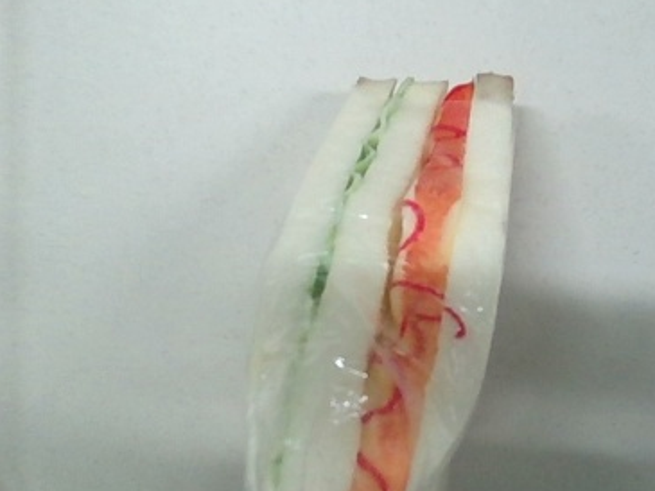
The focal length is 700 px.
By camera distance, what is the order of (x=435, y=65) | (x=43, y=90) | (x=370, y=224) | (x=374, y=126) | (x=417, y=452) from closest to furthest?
(x=417, y=452), (x=370, y=224), (x=374, y=126), (x=435, y=65), (x=43, y=90)

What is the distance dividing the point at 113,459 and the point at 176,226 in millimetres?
89

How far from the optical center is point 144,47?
0.237m

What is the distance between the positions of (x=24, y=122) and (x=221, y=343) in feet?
0.325

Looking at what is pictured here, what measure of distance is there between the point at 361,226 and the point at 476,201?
0.028 metres

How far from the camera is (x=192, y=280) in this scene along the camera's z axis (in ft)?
0.800

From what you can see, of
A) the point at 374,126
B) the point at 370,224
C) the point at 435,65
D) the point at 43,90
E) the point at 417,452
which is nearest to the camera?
the point at 417,452

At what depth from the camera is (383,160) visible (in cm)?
16.8

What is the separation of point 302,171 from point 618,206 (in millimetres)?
104

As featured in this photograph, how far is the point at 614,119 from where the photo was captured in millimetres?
216

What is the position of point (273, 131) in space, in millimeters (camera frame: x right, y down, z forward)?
(-17, -37, 233)

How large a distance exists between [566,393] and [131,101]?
0.176 m

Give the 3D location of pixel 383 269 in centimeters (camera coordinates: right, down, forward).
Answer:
(1.2, 0.5, 14.3)

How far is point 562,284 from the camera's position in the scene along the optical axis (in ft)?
0.739

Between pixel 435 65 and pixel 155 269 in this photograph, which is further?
pixel 155 269

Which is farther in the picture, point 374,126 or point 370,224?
point 374,126

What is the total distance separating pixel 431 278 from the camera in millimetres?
142

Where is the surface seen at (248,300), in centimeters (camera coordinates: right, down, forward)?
(-2.6, 1.9, 24.2)

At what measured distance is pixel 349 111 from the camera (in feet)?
0.625

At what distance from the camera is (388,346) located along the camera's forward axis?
0.440 feet

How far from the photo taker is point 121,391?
0.253 metres

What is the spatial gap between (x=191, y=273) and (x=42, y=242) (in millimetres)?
53

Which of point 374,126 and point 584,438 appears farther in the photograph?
point 584,438
